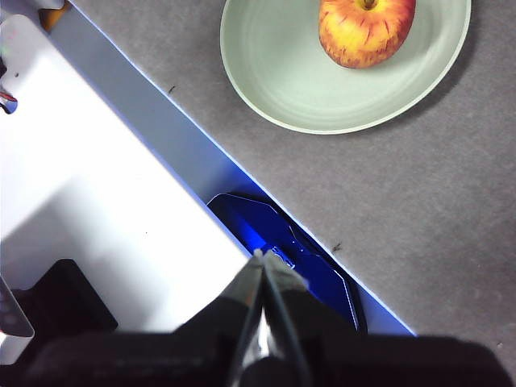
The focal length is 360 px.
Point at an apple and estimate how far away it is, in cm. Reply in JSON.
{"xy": [363, 32], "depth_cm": 24.9}
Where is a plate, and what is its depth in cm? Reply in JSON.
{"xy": [280, 70], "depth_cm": 32.9}
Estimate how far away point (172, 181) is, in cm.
33.8
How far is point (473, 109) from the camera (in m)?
0.280
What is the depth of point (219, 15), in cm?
35.6
